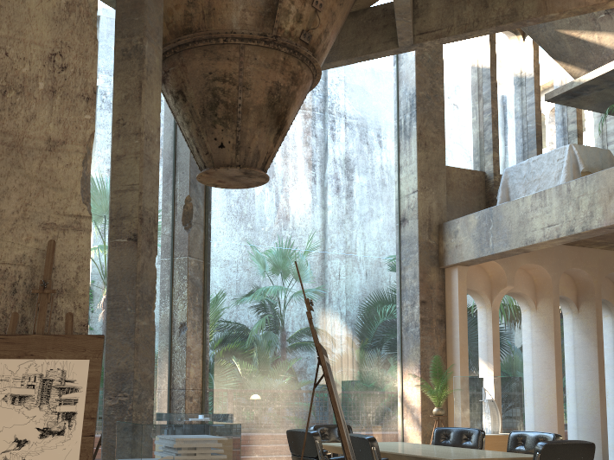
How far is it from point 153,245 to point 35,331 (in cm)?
217

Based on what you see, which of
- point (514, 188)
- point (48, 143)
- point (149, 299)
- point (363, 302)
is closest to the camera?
point (48, 143)

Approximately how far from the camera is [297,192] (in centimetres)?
5450

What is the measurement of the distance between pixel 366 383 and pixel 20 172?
156ft

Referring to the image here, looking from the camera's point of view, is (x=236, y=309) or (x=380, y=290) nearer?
(x=236, y=309)

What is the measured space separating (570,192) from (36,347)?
7.91 meters

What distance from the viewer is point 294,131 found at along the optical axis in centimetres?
5599

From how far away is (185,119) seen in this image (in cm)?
844

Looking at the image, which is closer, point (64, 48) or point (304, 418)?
point (64, 48)

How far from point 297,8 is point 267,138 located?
53.7 inches

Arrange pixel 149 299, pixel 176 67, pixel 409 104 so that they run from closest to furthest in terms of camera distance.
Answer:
pixel 149 299, pixel 176 67, pixel 409 104

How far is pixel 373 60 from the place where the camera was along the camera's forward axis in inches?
1249

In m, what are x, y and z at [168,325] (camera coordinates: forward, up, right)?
(40.09, -5.11, -7.44)

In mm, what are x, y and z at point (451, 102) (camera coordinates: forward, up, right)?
(61051, 9730, 11111)

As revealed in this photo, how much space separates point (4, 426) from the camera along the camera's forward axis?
384cm

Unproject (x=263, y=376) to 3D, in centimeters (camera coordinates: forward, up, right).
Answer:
(4660, -911, -270)

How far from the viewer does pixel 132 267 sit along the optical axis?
630 cm

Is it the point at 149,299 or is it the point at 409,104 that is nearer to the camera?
the point at 149,299

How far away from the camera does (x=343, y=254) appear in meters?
54.5

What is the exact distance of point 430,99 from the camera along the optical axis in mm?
13017

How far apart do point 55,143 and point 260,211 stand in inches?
1903

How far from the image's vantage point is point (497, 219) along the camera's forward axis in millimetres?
11356

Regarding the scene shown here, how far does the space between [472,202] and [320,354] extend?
9.01 meters
